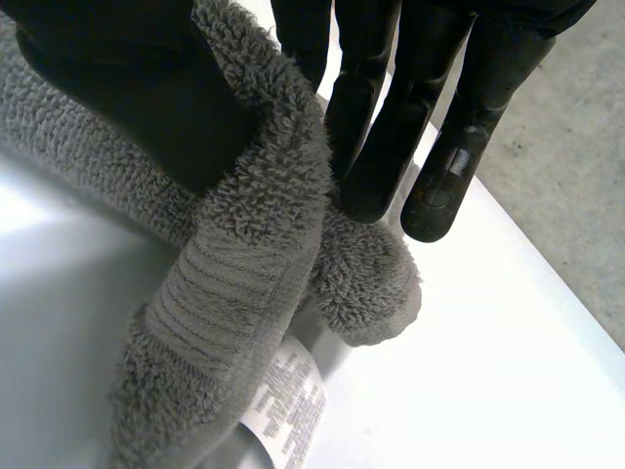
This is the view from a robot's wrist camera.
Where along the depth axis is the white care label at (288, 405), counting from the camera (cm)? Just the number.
15

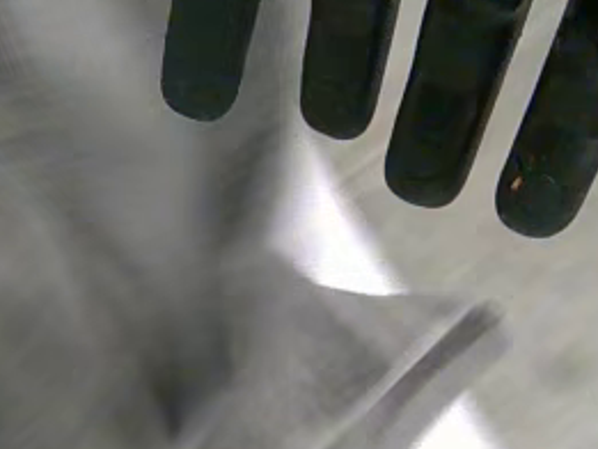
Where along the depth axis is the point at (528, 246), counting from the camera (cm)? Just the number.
64

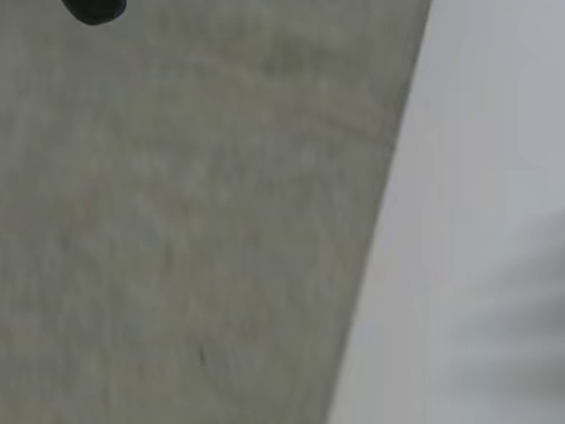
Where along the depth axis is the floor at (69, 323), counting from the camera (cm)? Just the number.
49

